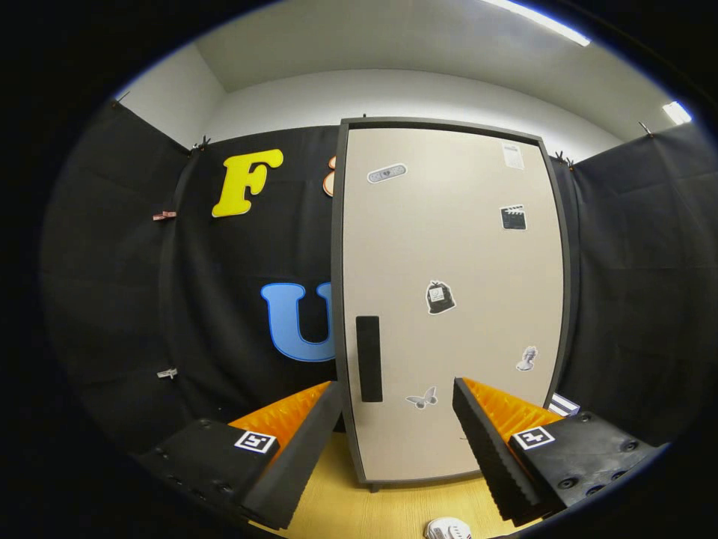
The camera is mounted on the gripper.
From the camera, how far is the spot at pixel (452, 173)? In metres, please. 0.293 metres.
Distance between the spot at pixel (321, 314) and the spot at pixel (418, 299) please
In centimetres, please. 50.5 centimetres.
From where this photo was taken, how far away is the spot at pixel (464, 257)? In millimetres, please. 286 millimetres.
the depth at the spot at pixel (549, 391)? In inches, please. 10.1 inches.
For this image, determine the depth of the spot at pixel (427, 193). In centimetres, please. 29.7 centimetres.
